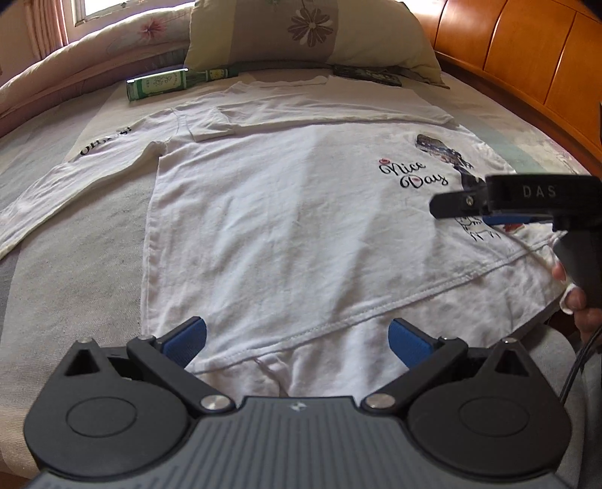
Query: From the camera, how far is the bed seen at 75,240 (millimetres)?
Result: 202 millimetres
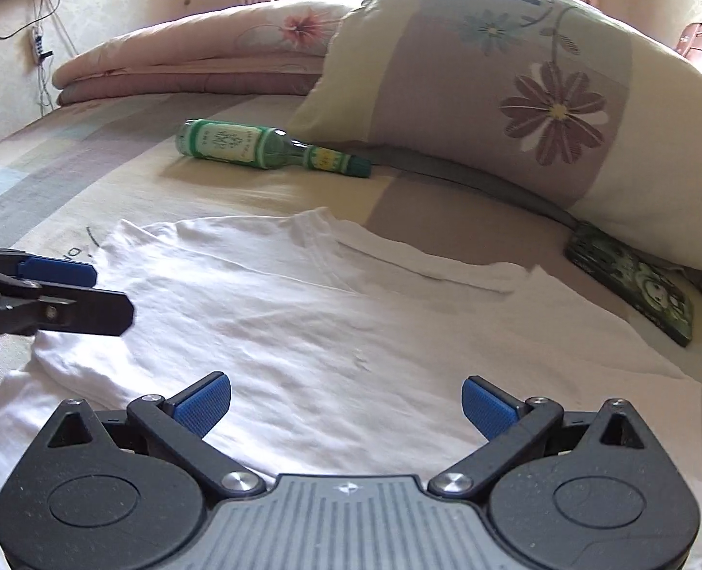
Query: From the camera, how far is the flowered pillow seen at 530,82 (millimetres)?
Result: 277 millimetres
